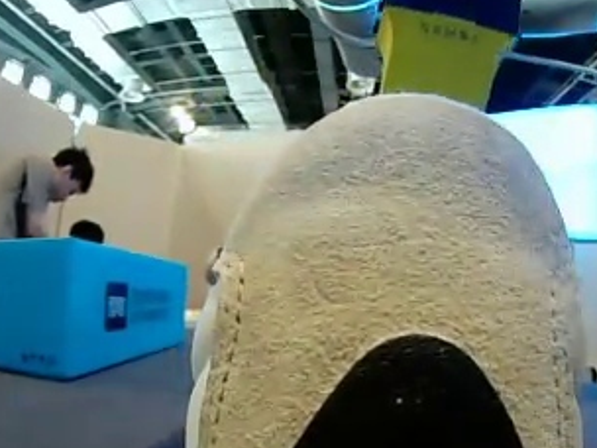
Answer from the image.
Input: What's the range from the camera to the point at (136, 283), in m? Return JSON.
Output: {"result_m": 0.53}
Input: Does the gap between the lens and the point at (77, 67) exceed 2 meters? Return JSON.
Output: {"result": true}
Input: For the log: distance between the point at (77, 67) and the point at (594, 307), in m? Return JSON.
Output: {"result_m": 6.64}
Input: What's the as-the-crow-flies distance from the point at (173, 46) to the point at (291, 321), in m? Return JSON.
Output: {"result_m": 6.05}
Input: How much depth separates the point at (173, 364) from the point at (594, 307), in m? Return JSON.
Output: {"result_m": 1.28}
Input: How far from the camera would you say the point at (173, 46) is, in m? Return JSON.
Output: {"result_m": 5.25}
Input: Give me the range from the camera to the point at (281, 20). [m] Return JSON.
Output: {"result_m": 4.98}
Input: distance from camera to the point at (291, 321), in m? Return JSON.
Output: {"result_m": 0.06}
